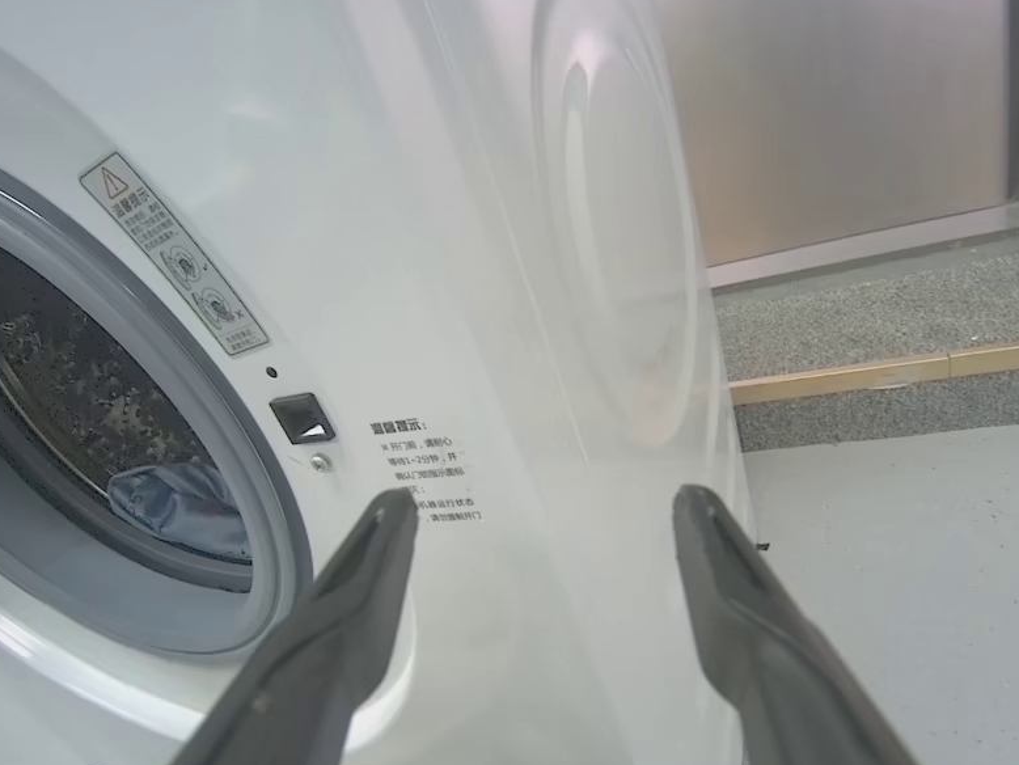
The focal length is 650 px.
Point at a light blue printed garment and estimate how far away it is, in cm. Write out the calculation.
Pixel: (173, 502)
Edge pixels: (173, 543), (194, 462)
Size in pixels = sqrt((194 - 173)^2 + (543 - 462)^2) = 84 px
Real size: about 6.4 cm
Depth = focal length * real size / size in pixels = 650 * 6.4 / 84 = 49.5 cm
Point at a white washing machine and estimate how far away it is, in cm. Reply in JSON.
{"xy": [313, 155], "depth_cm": 18.5}
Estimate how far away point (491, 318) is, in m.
0.217
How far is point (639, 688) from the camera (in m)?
0.319
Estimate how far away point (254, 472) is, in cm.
29.5
